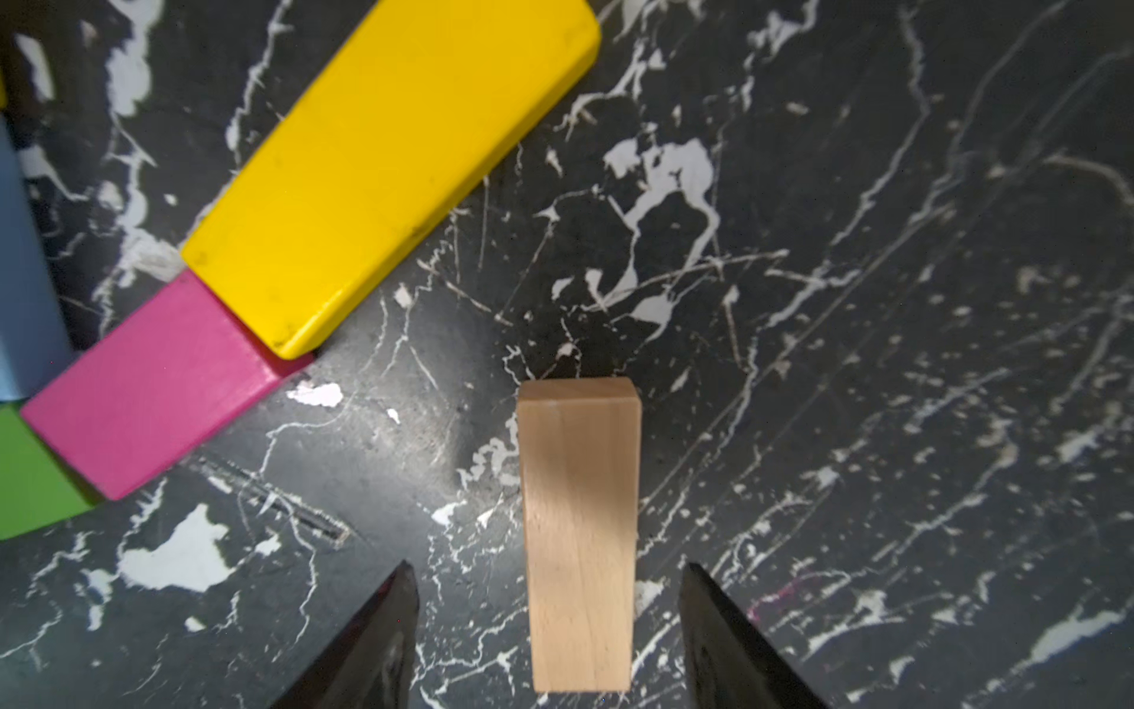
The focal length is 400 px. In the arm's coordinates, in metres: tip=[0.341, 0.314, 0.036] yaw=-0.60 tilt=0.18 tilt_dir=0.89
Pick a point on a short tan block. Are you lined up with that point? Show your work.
Short tan block: at (579, 534)
Where the gripper would land: (552, 554)
Gap right in the picture ≈ 0.007 m
Gap up in the picture ≈ 0.006 m
Picture right, in the arm's axes = (cos(yaw), sin(yaw)) = (cos(-0.60), sin(-0.60)) = (0.825, -0.565)
Picture up, in the arm's axes = (-sin(yaw), cos(yaw)) = (0.565, 0.825)
Move = gap right × picture right + gap up × picture up = 0.007 × (0.825, -0.565) + 0.006 × (0.565, 0.825) = (0.009, 0.001) m
New position = tip + move = (0.341, 0.314) + (0.009, 0.001) = (0.350, 0.315) m
Length of the move = √(0.009² + 0.001²) = 0.009 m
Lined up (within 0.02 m)? 0.009 < 0.02, so yes
